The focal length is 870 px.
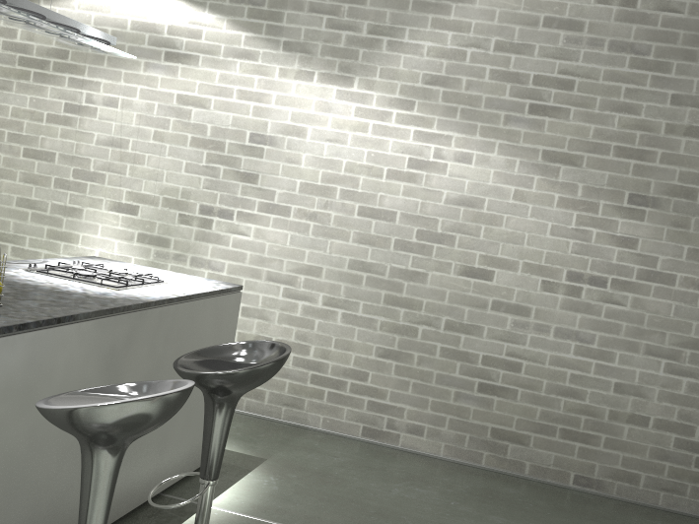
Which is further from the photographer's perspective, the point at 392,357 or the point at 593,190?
the point at 392,357

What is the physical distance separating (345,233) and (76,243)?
192cm

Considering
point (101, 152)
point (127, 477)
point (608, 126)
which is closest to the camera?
point (127, 477)

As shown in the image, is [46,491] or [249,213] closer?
[46,491]

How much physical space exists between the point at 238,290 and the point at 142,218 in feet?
5.21

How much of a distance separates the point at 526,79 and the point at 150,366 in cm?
290

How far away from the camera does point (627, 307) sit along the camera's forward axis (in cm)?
520

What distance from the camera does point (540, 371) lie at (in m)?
5.35

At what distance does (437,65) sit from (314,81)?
80 cm

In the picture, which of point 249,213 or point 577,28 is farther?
point 249,213

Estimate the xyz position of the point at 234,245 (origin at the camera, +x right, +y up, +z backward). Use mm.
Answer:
(-761, 107, -5817)

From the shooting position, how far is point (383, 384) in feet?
18.4

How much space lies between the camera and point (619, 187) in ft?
17.0

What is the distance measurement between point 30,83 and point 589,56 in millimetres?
3757

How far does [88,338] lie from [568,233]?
308 centimetres

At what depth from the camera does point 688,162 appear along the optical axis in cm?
509

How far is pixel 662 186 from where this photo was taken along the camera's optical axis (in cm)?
513

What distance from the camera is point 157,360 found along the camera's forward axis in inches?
153

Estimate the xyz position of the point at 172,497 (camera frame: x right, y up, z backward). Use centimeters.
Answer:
(-84, -112, -418)

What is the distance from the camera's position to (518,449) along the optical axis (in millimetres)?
5396

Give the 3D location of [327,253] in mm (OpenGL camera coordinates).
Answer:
(-139, 54, -5658)

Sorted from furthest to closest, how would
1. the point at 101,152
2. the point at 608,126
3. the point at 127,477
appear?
the point at 101,152 > the point at 608,126 > the point at 127,477

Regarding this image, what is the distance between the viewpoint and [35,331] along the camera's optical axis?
295 centimetres
